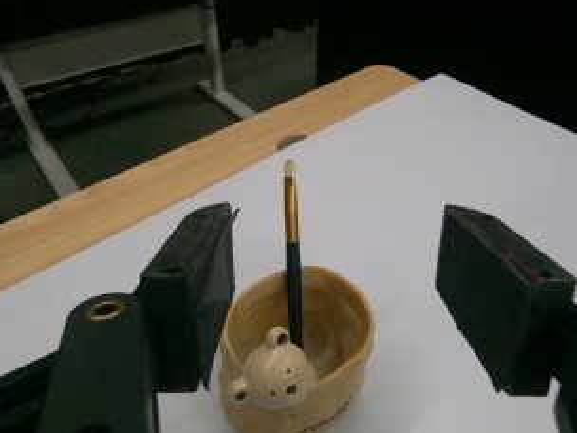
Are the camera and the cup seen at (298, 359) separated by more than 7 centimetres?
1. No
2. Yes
2
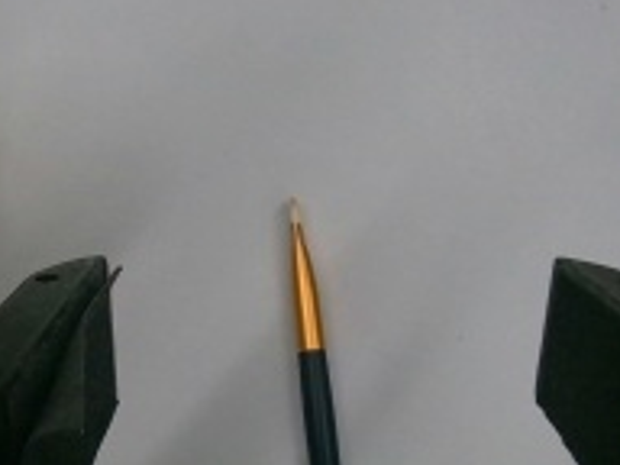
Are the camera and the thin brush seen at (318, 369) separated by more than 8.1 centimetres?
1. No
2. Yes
2
